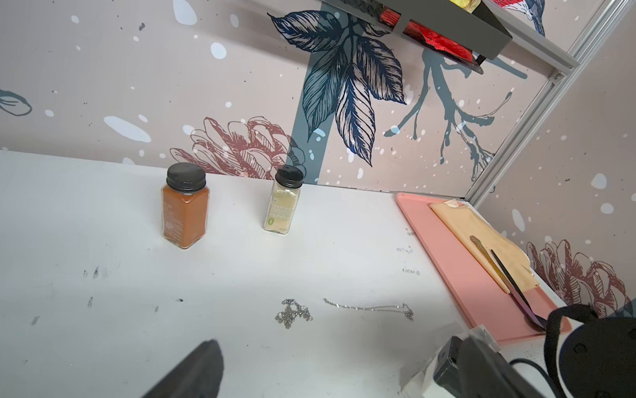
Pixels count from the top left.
(1) Looking at this photo, what's the depth of the surface at (x=500, y=199)? No need to be exact.
Solution: Approximately 80 cm.
(2) Estimate the real-world distance between the surface at (x=182, y=291) and the surface at (x=407, y=25). No need to be exact.
Solution: Just about 43 cm.
(3) Please determine how far apart the surface at (x=406, y=304) and the surface at (x=361, y=48) are. No need to be exact.
Solution: Roughly 45 cm.
